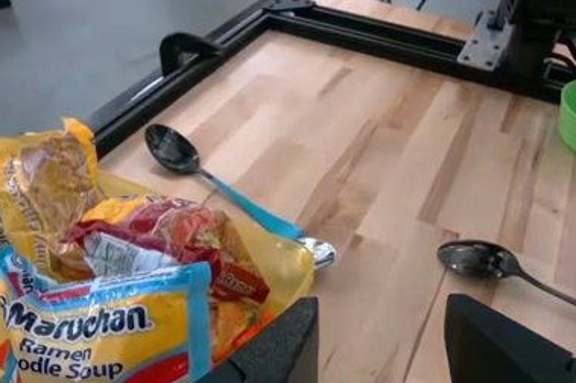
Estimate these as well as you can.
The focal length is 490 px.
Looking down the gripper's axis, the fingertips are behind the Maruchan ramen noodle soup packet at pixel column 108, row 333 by 116 mm.
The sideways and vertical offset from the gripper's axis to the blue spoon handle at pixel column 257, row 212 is 85 mm to the left and 85 mm down.
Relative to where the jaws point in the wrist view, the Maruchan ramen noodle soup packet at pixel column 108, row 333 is 78 mm down.
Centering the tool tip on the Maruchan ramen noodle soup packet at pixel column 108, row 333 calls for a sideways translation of 125 mm to the left.
